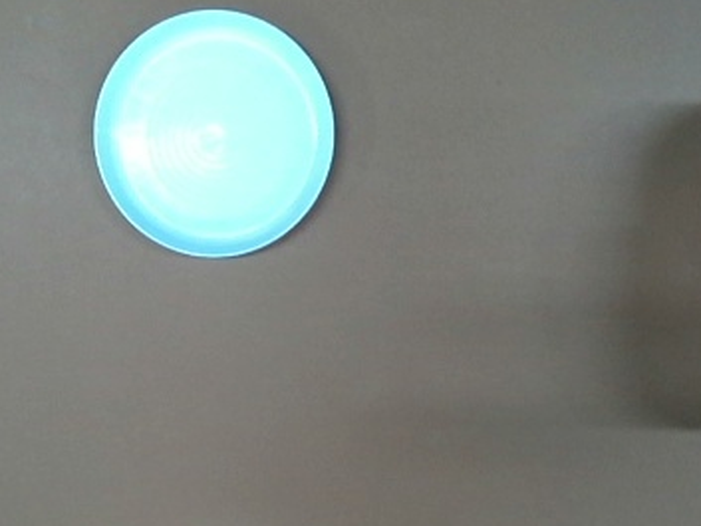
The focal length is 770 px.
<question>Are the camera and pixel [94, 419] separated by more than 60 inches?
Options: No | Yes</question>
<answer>No</answer>
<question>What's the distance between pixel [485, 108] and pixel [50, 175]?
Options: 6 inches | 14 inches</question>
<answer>14 inches</answer>
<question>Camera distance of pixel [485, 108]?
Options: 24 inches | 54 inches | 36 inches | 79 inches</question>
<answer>24 inches</answer>
